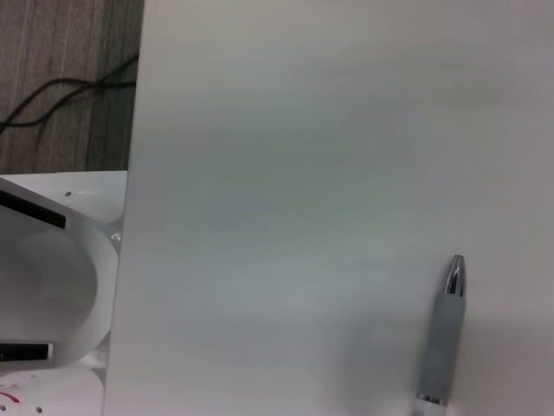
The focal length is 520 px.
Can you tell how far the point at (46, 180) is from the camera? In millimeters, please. 912 mm
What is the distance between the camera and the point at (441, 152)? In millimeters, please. 224 mm
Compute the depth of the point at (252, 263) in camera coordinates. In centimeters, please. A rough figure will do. 23 cm
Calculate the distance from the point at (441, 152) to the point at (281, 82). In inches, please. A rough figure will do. 3 in
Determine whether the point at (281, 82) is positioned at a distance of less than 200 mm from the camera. no
